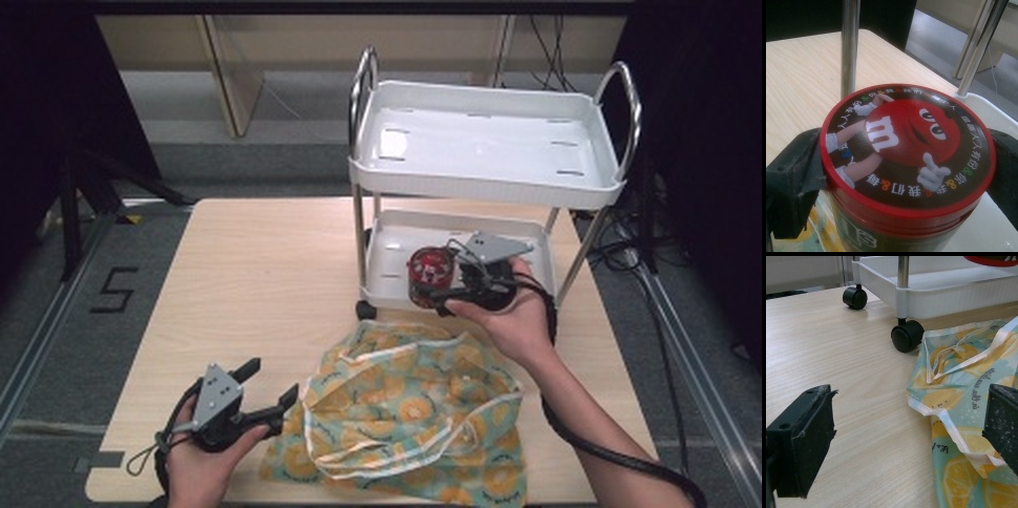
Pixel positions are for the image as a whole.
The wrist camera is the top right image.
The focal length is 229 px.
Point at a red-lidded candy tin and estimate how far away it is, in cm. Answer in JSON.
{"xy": [907, 152], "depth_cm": 7.6}
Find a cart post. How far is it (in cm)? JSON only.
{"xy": [849, 47], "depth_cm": 16.4}
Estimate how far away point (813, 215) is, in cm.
20.8
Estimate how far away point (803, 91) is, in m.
0.371
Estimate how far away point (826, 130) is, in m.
0.083
